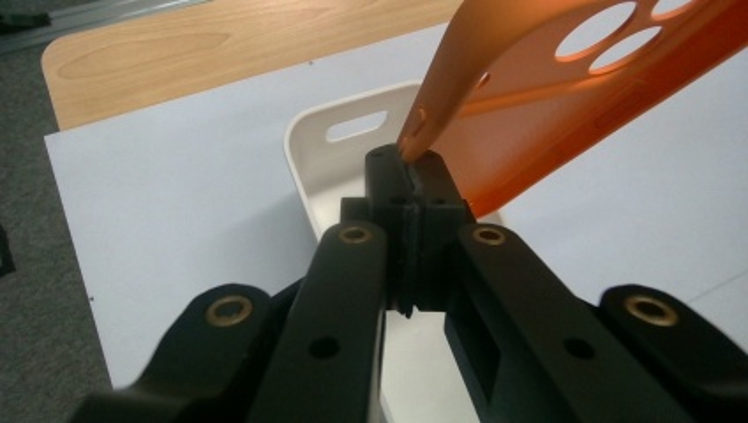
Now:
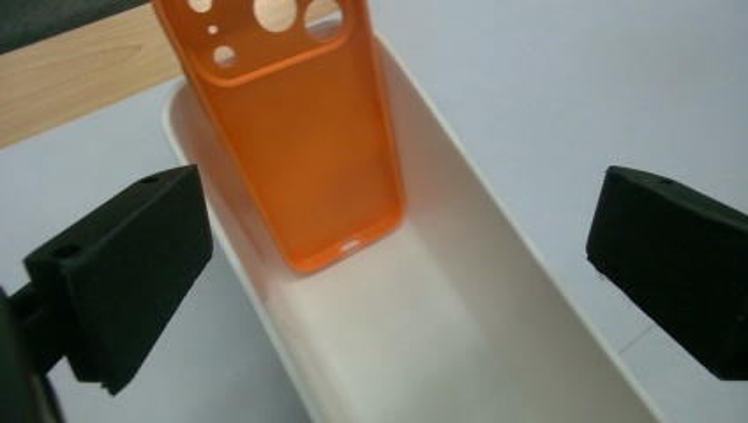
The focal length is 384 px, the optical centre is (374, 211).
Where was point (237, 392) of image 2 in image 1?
hidden
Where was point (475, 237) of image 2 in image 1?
hidden
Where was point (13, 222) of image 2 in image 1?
[122, 179]
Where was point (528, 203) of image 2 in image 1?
[533, 233]
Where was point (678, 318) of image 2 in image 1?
on the gripper
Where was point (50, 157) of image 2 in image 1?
[153, 128]
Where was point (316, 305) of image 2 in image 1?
hidden
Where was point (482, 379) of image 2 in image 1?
hidden
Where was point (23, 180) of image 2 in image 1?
[131, 145]
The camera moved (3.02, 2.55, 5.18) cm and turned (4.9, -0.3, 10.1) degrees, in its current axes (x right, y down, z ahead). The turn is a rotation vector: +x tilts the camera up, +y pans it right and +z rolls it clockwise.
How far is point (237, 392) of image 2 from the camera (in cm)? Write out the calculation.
Match in image 1: hidden, so can't triangulate
Depth ≈ 19.5 cm
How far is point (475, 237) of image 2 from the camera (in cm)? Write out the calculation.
Match in image 1: hidden, so can't triangulate
Depth ≈ 17.0 cm
